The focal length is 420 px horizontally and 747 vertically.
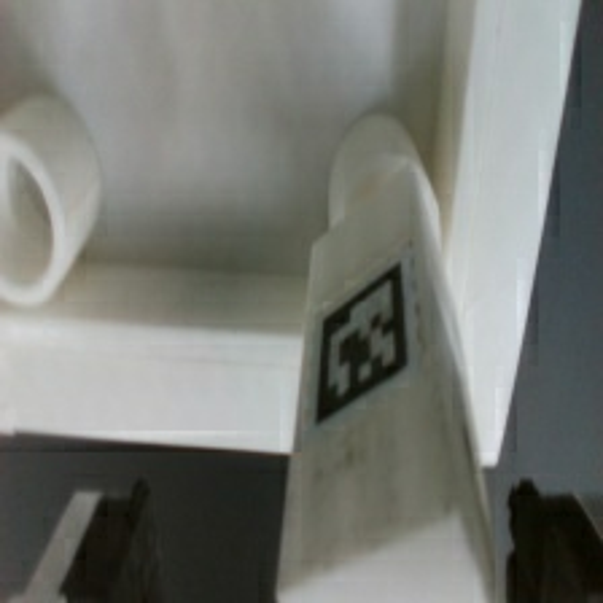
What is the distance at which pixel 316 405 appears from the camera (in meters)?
0.092

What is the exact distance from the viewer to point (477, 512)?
0.233ft

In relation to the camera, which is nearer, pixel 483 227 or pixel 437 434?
pixel 437 434

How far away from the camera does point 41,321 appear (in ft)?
0.468

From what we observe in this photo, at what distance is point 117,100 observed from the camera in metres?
0.148

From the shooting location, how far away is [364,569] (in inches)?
2.69

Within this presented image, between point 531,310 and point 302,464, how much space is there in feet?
0.401

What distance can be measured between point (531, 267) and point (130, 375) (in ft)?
0.432

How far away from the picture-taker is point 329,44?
142 millimetres

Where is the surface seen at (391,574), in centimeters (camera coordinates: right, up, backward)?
(1.4, -2.5, -6.8)

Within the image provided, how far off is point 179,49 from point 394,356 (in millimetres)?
99

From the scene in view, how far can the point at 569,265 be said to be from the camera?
163mm

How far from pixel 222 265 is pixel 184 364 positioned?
28 mm

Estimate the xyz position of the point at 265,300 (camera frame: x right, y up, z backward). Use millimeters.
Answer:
(-15, -1, -154)

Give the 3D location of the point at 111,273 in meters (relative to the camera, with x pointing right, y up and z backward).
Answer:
(-0.072, 0.005, -0.159)

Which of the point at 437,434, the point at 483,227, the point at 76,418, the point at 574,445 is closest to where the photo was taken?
the point at 437,434

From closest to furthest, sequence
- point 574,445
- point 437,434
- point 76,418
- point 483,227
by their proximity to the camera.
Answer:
point 437,434 → point 483,227 → point 76,418 → point 574,445

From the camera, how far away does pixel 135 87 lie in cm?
14.6

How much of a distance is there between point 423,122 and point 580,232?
6.6 centimetres

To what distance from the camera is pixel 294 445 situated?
90 millimetres

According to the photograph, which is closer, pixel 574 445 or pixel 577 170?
pixel 577 170

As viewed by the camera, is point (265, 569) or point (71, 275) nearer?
point (71, 275)

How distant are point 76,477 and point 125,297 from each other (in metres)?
0.073
